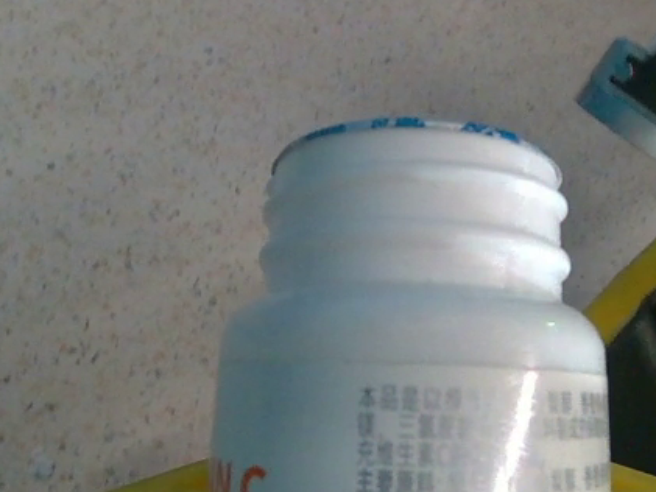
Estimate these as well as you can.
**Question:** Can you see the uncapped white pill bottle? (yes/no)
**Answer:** Yes

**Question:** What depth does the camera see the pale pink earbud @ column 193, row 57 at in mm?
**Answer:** Not in the image

